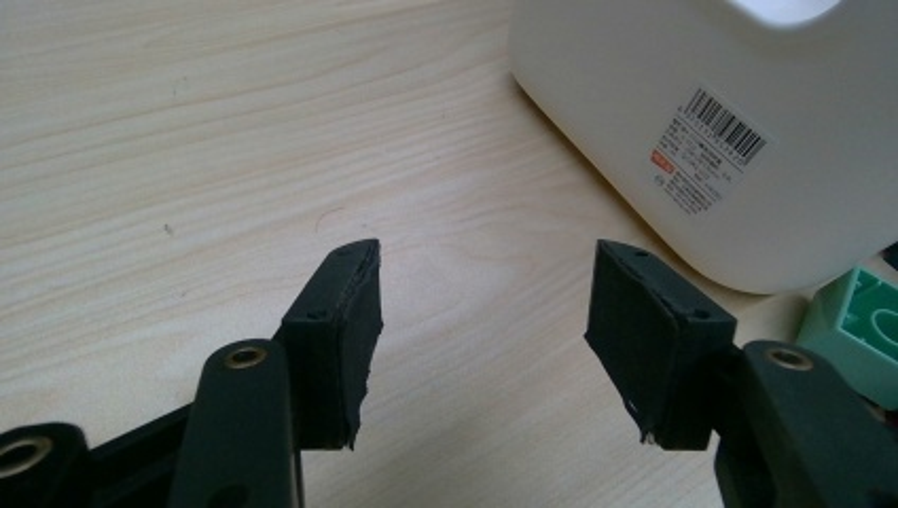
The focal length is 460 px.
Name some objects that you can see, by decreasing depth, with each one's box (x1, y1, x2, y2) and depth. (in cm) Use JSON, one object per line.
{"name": "green toy block", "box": [798, 267, 898, 411], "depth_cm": 14.8}
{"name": "white plastic container", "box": [510, 0, 898, 292], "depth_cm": 12.2}

